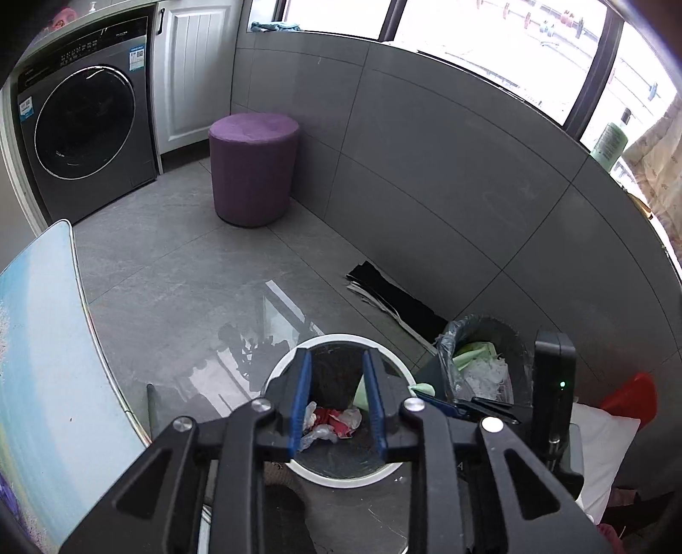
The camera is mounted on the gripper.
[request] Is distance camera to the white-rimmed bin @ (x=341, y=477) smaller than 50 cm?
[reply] Yes
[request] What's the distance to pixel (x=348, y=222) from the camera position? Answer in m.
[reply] The depth is 0.906 m.
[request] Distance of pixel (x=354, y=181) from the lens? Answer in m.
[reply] Somewhere near 0.789 m.
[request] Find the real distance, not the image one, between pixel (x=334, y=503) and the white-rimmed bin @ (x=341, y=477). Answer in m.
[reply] Close to 0.284 m.
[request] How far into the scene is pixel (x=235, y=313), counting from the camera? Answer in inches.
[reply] Roughly 27.4 in.
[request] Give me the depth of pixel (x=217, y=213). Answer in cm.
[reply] 90.4 cm, roughly.
